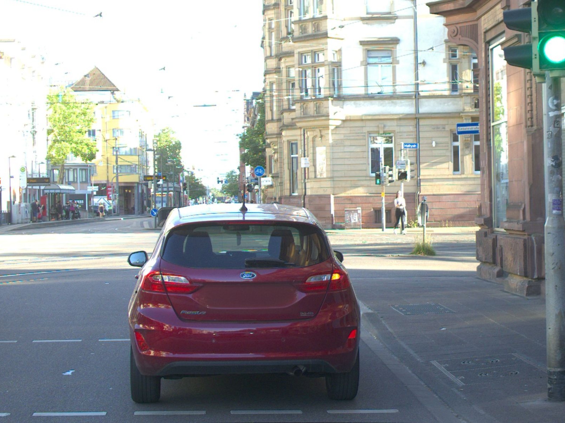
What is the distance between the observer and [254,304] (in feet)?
26.9

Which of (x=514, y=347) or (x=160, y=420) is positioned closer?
(x=160, y=420)

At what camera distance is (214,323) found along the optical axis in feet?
26.8

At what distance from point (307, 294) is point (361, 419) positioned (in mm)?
1002

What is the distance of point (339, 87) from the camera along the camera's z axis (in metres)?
58.3

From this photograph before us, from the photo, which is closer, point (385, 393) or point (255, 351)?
point (255, 351)

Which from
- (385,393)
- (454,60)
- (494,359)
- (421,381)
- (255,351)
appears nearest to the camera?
(255,351)

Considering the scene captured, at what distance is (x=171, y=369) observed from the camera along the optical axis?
821cm

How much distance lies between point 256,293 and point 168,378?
0.81 m

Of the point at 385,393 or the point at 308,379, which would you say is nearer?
the point at 308,379

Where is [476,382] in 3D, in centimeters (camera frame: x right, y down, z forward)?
(159, 139, 991)

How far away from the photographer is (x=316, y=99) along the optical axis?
195 ft

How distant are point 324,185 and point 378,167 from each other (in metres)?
2.87

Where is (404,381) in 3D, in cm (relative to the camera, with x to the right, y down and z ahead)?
(103, 143, 1021)

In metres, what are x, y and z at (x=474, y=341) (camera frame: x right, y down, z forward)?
(1.98, 1.33, 12.48)

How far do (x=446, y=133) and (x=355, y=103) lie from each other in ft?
15.3

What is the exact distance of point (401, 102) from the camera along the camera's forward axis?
58.7m

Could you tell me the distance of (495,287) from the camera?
18.8m

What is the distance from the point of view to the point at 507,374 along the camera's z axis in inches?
406

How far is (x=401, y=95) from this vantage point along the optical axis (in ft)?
193

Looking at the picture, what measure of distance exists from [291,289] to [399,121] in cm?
5111

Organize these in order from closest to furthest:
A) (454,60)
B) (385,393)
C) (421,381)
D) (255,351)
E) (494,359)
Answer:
(255,351)
(385,393)
(421,381)
(494,359)
(454,60)

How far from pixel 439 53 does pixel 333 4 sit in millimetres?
8480
